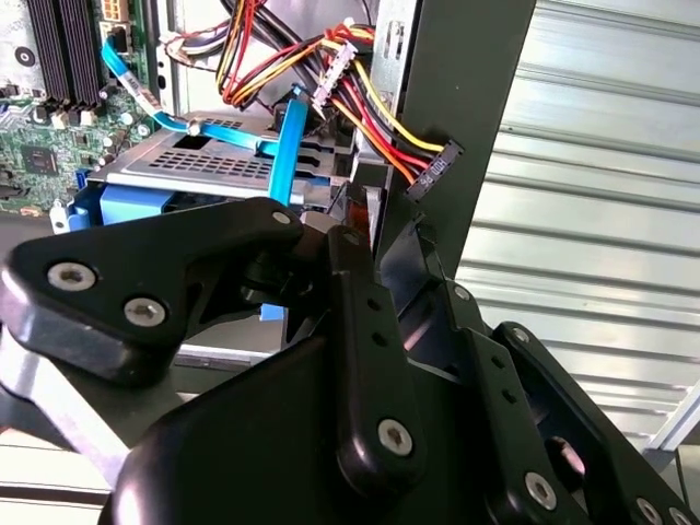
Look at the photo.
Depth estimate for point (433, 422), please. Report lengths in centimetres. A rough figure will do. 8
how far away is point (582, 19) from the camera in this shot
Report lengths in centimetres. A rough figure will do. 29
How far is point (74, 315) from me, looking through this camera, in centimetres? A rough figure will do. 6
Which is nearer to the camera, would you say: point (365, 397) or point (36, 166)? point (365, 397)
